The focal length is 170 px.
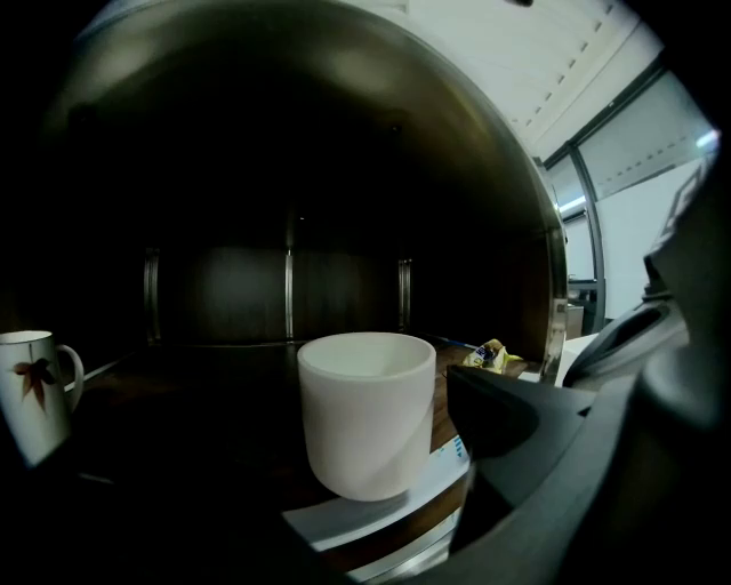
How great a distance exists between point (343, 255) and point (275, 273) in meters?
0.189

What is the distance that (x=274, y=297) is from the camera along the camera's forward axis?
39.4 centimetres

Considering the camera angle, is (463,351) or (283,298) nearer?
(463,351)

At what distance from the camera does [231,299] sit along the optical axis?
1.132 feet

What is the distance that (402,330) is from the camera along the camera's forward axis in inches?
21.96

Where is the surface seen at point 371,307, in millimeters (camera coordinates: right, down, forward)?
(13, 49, 520)

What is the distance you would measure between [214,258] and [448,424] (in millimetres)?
524

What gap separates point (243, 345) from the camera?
0.345 m

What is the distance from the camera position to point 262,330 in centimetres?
37.6

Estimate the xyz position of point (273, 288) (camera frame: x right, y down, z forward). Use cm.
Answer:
(-23.1, -0.8, 39.3)

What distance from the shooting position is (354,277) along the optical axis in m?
0.498

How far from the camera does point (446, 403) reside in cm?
16.7

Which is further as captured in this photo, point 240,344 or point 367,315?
point 367,315

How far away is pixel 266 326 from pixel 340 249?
0.924 feet

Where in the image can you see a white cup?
(368, 418)

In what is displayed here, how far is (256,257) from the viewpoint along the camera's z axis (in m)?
0.375

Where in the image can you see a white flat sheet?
(343, 521)

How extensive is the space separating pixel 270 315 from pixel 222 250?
7.81 inches

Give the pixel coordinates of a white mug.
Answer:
[33, 389]
